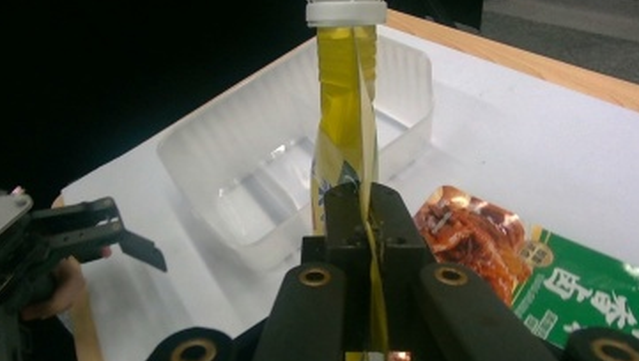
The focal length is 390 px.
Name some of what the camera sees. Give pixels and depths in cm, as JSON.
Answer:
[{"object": "cap", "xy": [346, 0], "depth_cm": 9.5}]

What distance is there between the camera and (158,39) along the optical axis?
3.734ft

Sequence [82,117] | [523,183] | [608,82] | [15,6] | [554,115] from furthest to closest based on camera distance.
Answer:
1. [82,117]
2. [15,6]
3. [608,82]
4. [554,115]
5. [523,183]

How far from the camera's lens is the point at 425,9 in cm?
149.8

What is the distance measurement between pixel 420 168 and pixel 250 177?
0.183m

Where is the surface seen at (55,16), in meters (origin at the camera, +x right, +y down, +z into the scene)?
(-0.651, -0.404, 0.965)

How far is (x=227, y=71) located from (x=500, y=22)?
1188mm

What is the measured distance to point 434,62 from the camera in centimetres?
48.1

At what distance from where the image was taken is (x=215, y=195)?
1.361 feet

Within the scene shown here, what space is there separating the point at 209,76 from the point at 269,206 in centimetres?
103.0

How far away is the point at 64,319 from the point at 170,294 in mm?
114

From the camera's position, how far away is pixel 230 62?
4.333 feet

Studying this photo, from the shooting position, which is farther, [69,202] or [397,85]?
[69,202]

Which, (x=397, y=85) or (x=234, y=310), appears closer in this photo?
(x=234, y=310)

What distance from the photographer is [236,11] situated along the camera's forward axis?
1238mm

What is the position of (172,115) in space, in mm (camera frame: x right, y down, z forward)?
(-486, -213, 1286)

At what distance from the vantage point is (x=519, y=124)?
37.5 centimetres

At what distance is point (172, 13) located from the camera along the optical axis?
1.126 m
